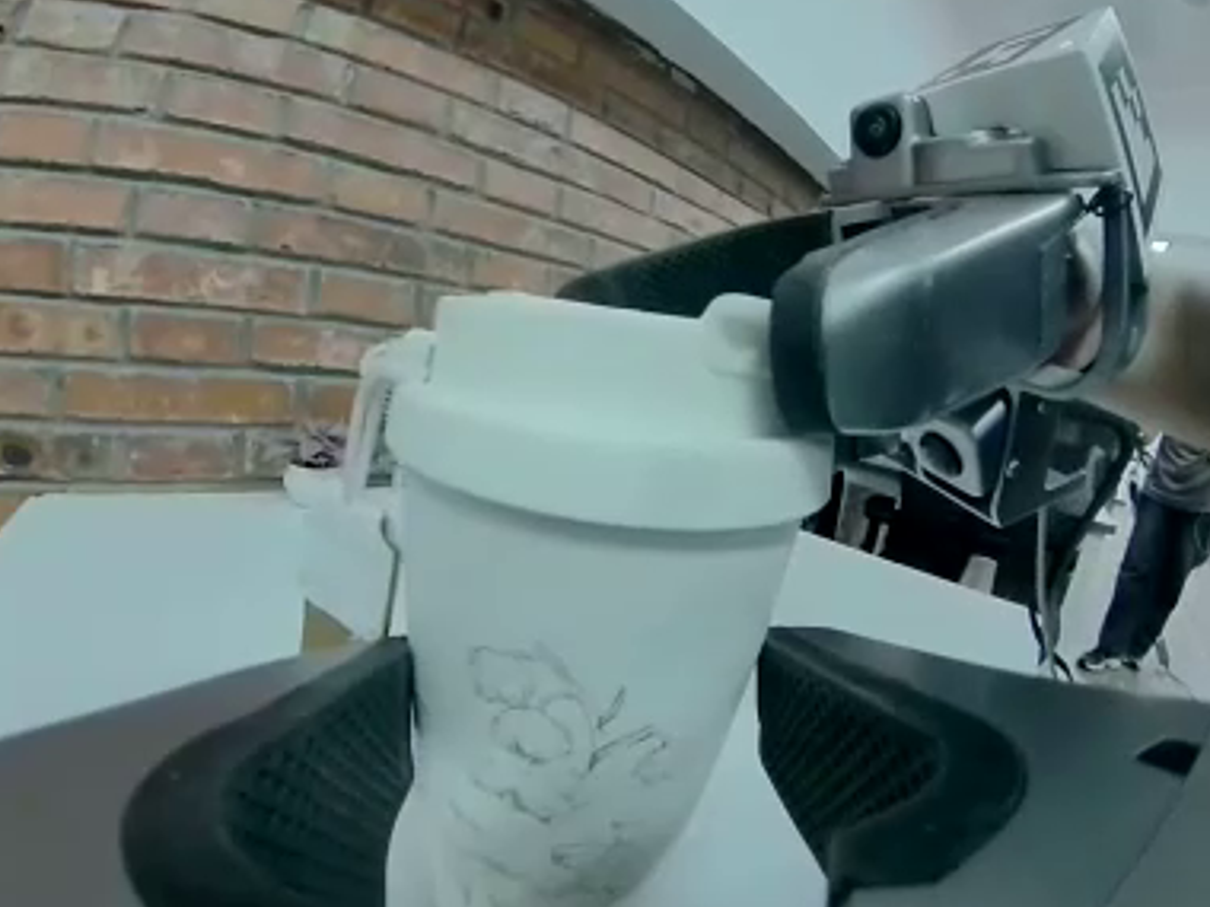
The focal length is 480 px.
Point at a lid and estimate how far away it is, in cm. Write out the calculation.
Location: (587, 412)
Endpoints: (607, 522), (610, 309)
Span in the image = √((610 - 607)² + (522 - 309)²) = 213 px
True span ≈ 2.5 cm
Depth = focal length × true span / span in the image = 480 × 2.5 / 213 = 5.6 cm
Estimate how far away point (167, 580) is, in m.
0.263
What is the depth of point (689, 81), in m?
0.733
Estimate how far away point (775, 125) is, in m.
0.791
